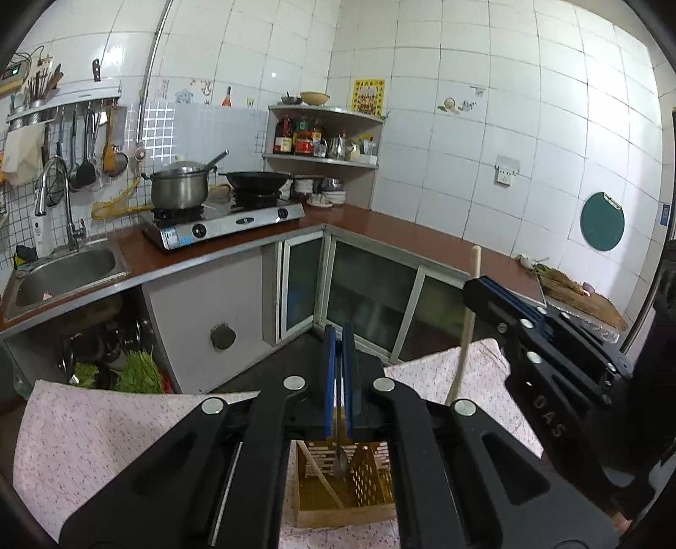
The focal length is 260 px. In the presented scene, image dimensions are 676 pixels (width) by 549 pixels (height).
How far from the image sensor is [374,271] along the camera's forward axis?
4.218 feet

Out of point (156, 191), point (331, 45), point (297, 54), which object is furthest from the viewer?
point (331, 45)

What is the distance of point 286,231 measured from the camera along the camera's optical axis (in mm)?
1116

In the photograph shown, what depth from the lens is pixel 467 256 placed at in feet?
3.84

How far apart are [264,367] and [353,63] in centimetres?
212.4

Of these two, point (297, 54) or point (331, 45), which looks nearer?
point (297, 54)

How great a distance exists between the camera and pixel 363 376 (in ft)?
0.28

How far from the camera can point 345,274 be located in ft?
4.59

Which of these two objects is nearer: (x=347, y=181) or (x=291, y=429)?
(x=291, y=429)

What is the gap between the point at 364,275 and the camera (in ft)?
4.38

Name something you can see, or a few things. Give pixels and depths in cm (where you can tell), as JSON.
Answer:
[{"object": "pink floral cloth", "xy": [106, 435]}, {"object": "yellow perforated utensil holder", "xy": [372, 477], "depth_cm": 20.3}, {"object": "gas stove", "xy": [224, 220], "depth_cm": 90.3}, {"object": "chopstick", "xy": [323, 477]}, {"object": "kitchen counter", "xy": [380, 220]}, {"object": "handle", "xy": [467, 330], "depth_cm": 14.8}]

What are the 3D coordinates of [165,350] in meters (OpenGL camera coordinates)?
(-0.629, -0.293, -0.771)

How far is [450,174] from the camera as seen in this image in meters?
1.40

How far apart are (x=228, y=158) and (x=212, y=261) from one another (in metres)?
0.76

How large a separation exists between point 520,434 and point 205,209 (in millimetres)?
1242

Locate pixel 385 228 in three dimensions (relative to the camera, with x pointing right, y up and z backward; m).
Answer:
(0.262, 0.228, -1.400)

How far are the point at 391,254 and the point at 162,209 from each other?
97.8 cm

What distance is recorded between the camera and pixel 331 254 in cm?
137.4
